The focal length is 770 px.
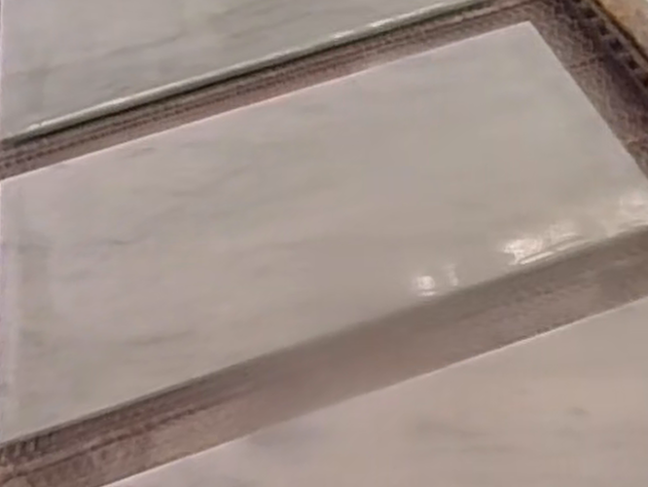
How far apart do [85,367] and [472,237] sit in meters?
0.357

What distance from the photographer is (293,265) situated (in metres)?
0.721

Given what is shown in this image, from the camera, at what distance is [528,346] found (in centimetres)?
60.9

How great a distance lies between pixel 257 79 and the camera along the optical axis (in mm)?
867

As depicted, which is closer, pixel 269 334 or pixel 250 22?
pixel 269 334

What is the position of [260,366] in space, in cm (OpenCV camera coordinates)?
(-5.2, 10.2, 65.5)

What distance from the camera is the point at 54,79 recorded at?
35.23 inches

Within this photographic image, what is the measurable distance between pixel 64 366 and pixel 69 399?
0.032m

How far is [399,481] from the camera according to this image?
58.8cm

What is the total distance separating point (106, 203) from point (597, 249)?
47.4 centimetres

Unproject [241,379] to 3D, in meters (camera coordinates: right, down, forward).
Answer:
(-0.067, 0.111, 0.653)

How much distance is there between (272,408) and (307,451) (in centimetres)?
6.9

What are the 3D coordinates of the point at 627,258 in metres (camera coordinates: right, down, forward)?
(0.267, 0.013, 0.664)

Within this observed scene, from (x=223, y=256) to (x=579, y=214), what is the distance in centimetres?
33.0

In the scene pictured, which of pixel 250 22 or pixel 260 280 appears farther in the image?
pixel 250 22

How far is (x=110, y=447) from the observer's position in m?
0.649

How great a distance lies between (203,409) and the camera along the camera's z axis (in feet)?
2.158

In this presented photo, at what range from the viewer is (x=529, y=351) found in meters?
0.609

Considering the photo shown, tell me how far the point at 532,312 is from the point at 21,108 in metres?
0.601

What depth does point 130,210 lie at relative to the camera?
0.773 meters
